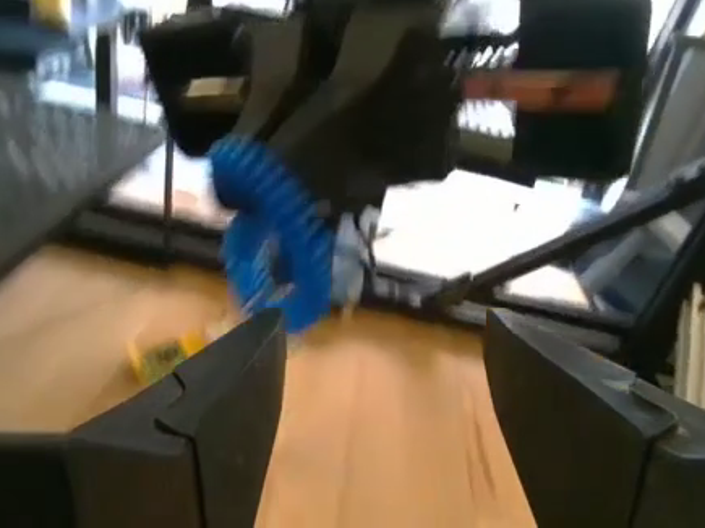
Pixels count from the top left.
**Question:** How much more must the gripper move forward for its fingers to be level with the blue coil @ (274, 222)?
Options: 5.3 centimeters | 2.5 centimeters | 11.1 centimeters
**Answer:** 2.5 centimeters

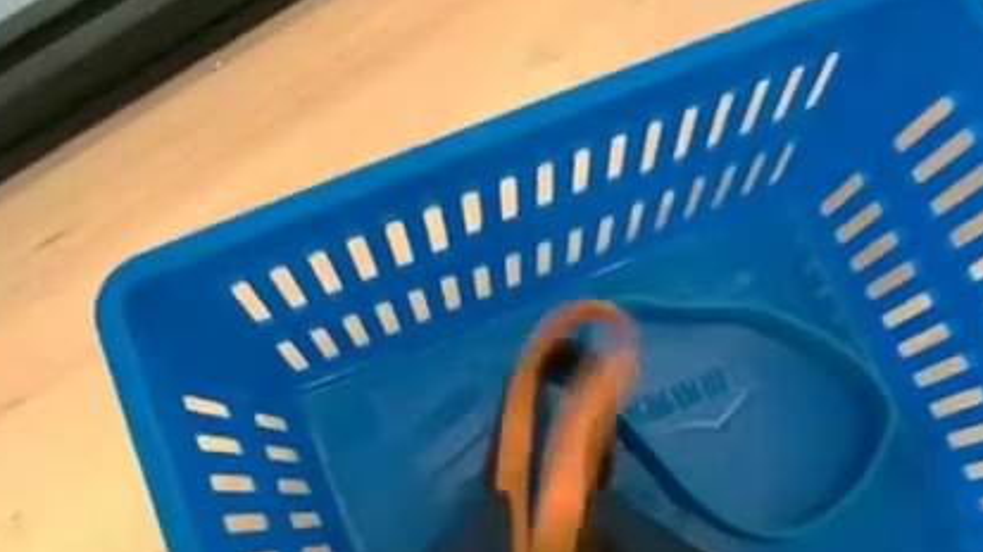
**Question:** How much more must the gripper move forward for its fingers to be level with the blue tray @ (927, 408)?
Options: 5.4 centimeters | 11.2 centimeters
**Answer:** 5.4 centimeters

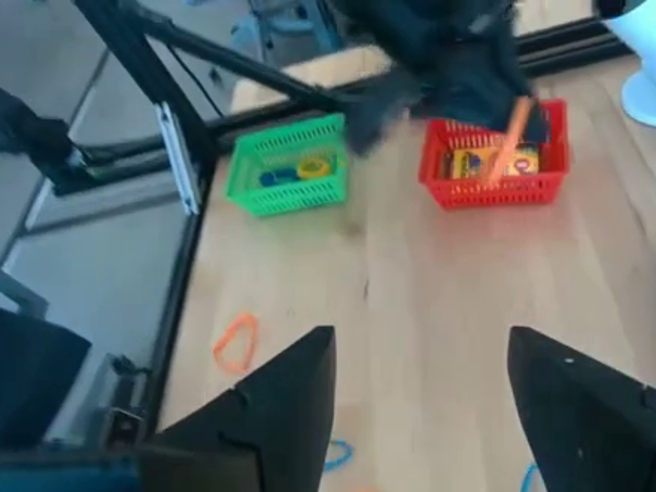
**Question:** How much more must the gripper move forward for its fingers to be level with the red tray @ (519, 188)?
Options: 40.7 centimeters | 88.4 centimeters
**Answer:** 40.7 centimeters

